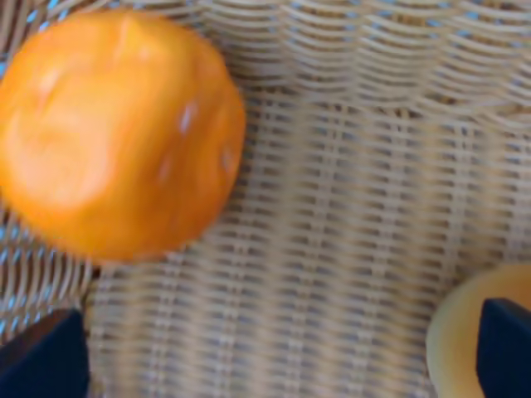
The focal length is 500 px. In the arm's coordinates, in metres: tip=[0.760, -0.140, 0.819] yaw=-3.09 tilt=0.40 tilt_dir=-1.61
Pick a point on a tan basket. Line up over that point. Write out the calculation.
Tan basket: at (382, 190)
Going straight down, the gripper lands at: (268, 282)
Error right in the picture ~ 0.044 m
Error up in the picture ~ 0.037 m
Picture right, in the arm's axes = (cos(yaw), sin(yaw)) = (cos(-3.09), sin(-3.09)) = (-0.999, -0.052)
Picture up, in the arm's axes = (-sin(yaw), cos(yaw)) = (0.052, -0.999)
Move = error right * picture right + error up * picture up = 0.044 * (-0.999, -0.052) + 0.037 * (0.052, -0.999) = (-0.042, -0.039) m
New position = tip + move = (0.760, -0.140) + (-0.042, -0.039) = (0.718, -0.179) m
Distance to move = sqrt((-0.042)**2 + (-0.039)**2) = 0.057 m
Already lined up (within 0.02 m)? 0.057 >= 0.02, so no
